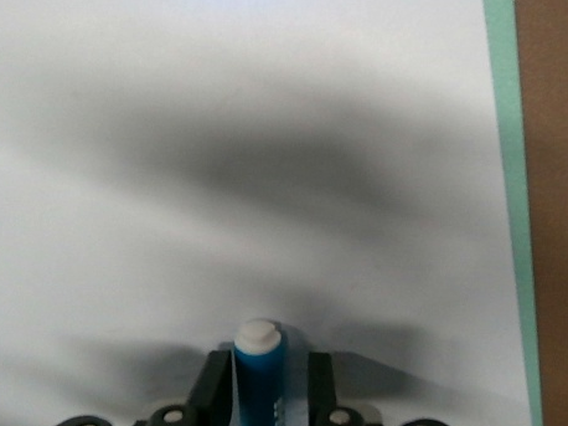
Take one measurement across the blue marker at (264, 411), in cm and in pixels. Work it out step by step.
Physical span ≈ 1.4 cm
Endpoints: (240, 412), (283, 411)
Apparent span = √((283 - 240)² + (412 - 411)²) = 43 px
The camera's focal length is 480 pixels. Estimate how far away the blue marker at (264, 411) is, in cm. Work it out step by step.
Depth = focal length · physical span / apparent span = 480 · 1.4 / 43 = 15.6 cm
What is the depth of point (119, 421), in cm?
17.4
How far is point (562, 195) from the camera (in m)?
0.15
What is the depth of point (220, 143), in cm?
15.0
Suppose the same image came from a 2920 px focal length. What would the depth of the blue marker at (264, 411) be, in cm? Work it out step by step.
Depth = focal length · physical span / apparent span = 2920 · 1.4 / 43 = 95.1 cm
